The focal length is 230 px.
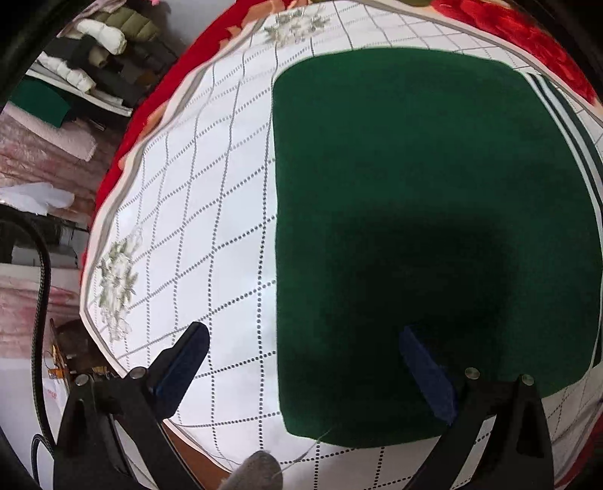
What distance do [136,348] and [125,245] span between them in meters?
0.157

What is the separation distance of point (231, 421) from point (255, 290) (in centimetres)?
14.3

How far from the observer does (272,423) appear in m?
0.171

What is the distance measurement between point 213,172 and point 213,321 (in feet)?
0.553

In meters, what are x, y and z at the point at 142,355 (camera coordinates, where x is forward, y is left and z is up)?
(0.233, 0.215, -0.137)

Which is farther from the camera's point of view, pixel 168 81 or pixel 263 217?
pixel 168 81

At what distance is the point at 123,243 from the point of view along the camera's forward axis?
0.929 feet

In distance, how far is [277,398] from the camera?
177 mm

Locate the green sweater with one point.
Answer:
(433, 226)

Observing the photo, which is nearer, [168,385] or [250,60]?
[168,385]

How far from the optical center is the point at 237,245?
22.0 cm

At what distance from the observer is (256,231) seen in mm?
217

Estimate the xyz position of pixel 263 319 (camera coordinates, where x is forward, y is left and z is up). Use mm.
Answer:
(200, 35, -60)

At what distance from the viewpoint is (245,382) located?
0.623 feet

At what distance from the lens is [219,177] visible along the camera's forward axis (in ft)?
0.799

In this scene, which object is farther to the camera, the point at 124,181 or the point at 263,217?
the point at 124,181

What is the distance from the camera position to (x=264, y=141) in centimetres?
23.4

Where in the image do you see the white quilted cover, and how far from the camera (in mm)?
[211,226], 233 mm

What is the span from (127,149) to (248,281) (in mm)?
397
